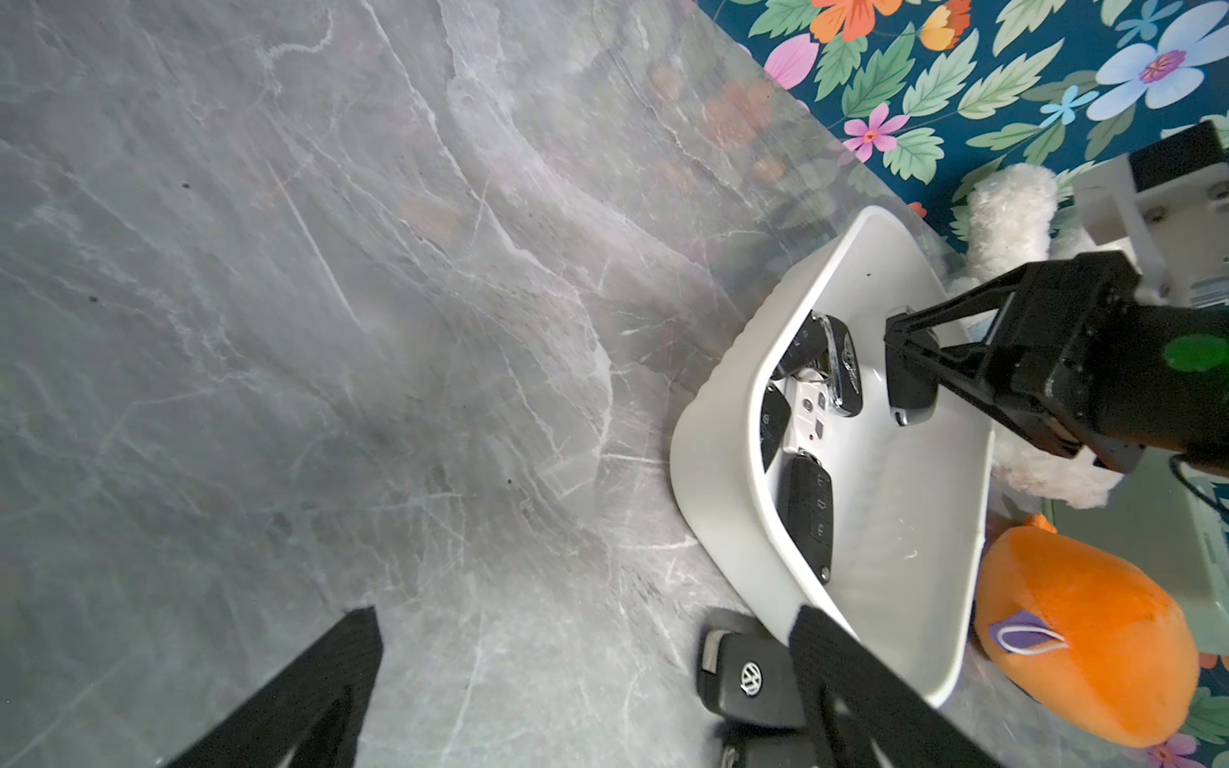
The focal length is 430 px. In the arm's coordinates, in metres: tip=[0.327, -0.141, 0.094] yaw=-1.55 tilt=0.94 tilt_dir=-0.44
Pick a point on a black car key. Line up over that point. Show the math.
Black car key: pixel (913, 397)
Going straight down, the gripper lands at: (482, 598)
Error right in the image ≈ 0.227 m
Error up in the image ≈ 0.092 m
Image right, in the arm's axes = (cos(yaw), sin(yaw)) = (cos(-1.55), sin(-1.55)) = (0.021, -1.000)
Image up, in the arm's axes = (-sin(yaw), cos(yaw)) = (1.000, 0.021)
Move = error right * image right + error up * image up = 0.227 * (0.021, -1.000) + 0.092 * (1.000, 0.021) = (0.097, -0.225) m
Target = tip + move = (0.327, -0.141) + (0.097, -0.225) = (0.424, -0.366) m
Distance to move = sqrt(0.097^2 + (-0.225)^2) = 0.245 m
Already lined up (within 0.02 m)? 0.245 >= 0.02, so no
